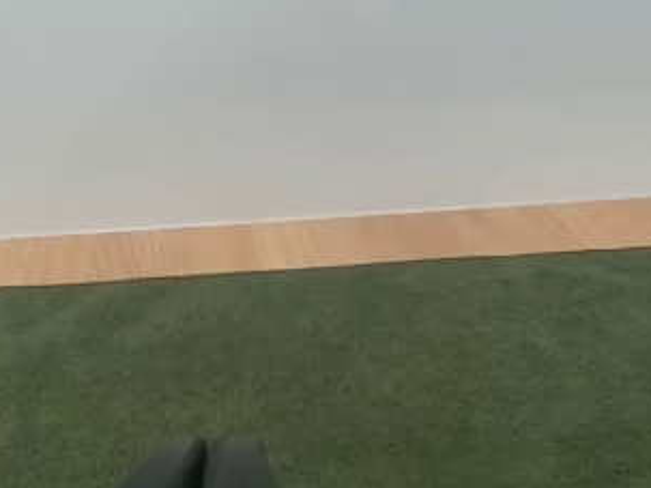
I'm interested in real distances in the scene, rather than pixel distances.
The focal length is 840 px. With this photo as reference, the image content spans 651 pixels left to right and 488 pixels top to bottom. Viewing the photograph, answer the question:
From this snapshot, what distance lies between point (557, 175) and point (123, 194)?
260 mm

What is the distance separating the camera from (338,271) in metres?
0.439

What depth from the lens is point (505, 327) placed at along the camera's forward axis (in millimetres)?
397

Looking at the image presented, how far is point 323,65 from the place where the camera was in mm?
455

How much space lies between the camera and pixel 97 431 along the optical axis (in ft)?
1.076

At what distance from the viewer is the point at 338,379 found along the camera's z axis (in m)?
0.361

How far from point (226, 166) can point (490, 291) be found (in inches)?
6.45

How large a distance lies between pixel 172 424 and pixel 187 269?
131 mm

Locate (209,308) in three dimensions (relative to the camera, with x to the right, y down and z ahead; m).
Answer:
(-0.057, 0.032, 0.408)

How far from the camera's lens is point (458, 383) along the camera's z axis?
14.17 inches

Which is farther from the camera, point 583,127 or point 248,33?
point 583,127

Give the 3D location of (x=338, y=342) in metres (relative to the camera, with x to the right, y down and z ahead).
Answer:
(0.006, 0.046, 0.384)

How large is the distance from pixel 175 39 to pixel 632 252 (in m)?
0.272

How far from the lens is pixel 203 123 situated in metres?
0.461

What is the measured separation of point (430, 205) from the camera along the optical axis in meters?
0.511

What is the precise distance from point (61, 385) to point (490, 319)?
0.656 feet

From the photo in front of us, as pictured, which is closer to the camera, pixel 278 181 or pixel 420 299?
pixel 420 299

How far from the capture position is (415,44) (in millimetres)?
457

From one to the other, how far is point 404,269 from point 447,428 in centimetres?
12.4

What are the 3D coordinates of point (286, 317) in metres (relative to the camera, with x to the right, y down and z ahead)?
(-0.019, 0.035, 0.401)
